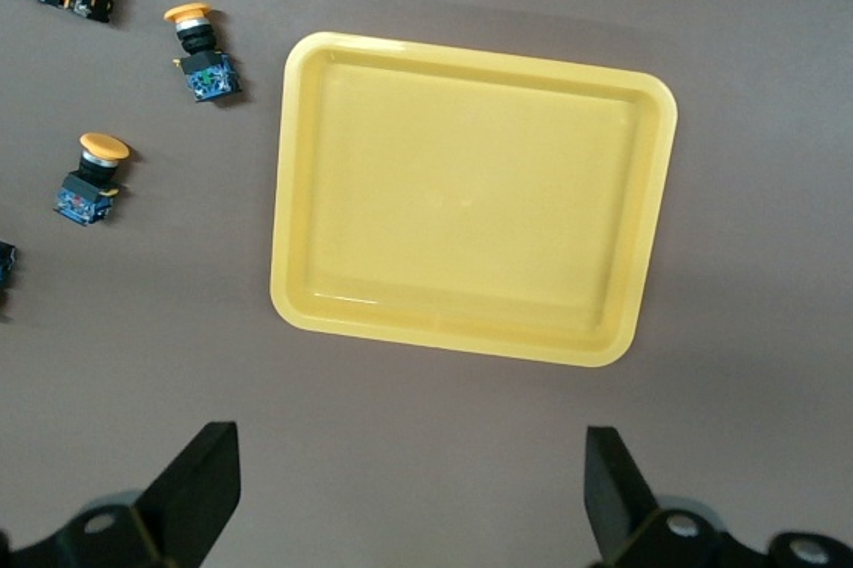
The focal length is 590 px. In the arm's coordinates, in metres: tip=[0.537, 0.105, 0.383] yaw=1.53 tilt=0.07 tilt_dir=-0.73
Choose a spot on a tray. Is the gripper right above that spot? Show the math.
Tray: pixel (469, 194)
Where the gripper would land: (460, 220)
Error right in the picture ≈ 0.010 m
Error up in the picture ≈ 0.024 m
Picture right, in the arm's axes = (cos(yaw), sin(yaw)) = (cos(1.53), sin(1.53)) = (0.041, 0.999)
Picture up, in the arm's axes = (-sin(yaw), cos(yaw)) = (-0.999, 0.041)
Move = error right * picture right + error up * picture up = 0.010 * (0.041, 0.999) + 0.024 * (-0.999, 0.041) = (-0.024, 0.011) m
Target = tip + move = (0.537, 0.105) + (-0.024, 0.011) = (0.513, 0.116) m
Length of the move = sqrt((-0.024)^2 + 0.011^2) = 0.026 m
Lined up (within 0.02 m)? 0.026 >= 0.02, so no
